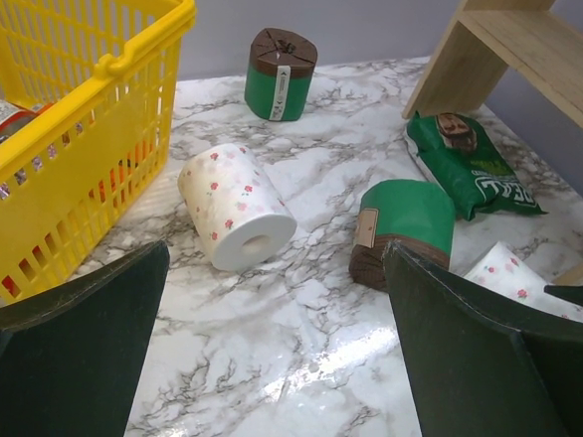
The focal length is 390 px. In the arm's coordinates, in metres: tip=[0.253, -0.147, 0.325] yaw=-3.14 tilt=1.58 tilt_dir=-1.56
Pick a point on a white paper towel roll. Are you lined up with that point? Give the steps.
White paper towel roll: pixel (243, 220)
Going straight down, the gripper lands at: (224, 423)
Error right in the picture ≈ -0.007 m, after correcting for the viewing angle (in raw pixels, the point is right of the landing spot)
Error up in the picture ≈ 0.169 m
Picture right, in the arm's axes = (cos(yaw), sin(yaw)) = (cos(-3.14), sin(-3.14)) = (-1.000, -0.002)
Picture up, in the arm's axes = (-sin(yaw), cos(yaw)) = (0.002, -1.000)
Move = error right × picture right + error up × picture up = -0.007 × (-1.000, -0.002) + 0.169 × (0.002, -1.000) = (0.007, -0.169) m
Target = tip + move = (0.253, -0.147) + (0.007, -0.169) = (0.260, -0.316) m
Length of the move = √(0.007² + (-0.169)²) = 0.169 m
Lined up (within 0.02 m)? 0.169 ≥ 0.02, so no
